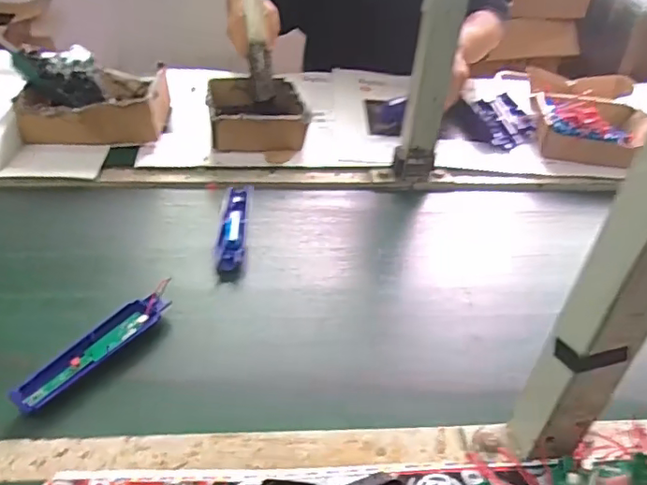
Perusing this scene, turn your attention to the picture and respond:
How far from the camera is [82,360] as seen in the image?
518 mm

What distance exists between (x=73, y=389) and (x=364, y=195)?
473 mm

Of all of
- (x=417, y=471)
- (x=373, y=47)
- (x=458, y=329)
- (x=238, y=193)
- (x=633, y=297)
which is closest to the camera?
(x=633, y=297)

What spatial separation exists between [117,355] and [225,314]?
12.6cm

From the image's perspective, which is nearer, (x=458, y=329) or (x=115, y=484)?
(x=115, y=484)

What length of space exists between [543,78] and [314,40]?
21.68 inches

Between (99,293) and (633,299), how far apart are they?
515 millimetres

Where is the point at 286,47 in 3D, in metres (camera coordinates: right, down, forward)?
(-0.088, -0.466, 1.348)

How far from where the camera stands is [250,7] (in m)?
0.912

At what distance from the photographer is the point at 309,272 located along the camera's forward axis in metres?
0.674

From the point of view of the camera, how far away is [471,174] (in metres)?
0.881

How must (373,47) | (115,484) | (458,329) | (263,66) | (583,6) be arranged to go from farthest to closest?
(583,6) > (373,47) > (263,66) > (458,329) > (115,484)

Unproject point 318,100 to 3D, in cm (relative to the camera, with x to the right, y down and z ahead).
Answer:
(-0.9, -25.9, 103.5)

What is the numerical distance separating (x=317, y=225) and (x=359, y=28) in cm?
81.1

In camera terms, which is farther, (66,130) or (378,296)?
(66,130)

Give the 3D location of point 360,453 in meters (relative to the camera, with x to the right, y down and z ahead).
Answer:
(0.030, 0.178, 0.481)

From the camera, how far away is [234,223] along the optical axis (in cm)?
71.5

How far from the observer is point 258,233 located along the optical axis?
2.364ft

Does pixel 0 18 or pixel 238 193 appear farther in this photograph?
pixel 0 18

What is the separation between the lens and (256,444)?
0.475 metres

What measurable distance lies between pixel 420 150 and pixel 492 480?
487 mm

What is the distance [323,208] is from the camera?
2.563 ft

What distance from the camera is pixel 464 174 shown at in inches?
34.57
